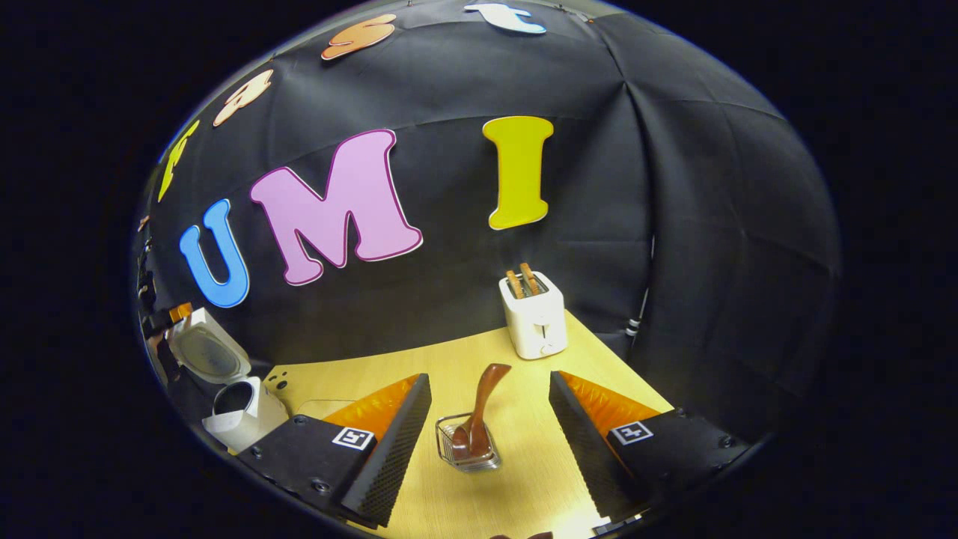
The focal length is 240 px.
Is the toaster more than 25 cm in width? Nope.
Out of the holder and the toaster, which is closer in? The holder.
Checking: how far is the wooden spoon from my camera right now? 29.8 cm.
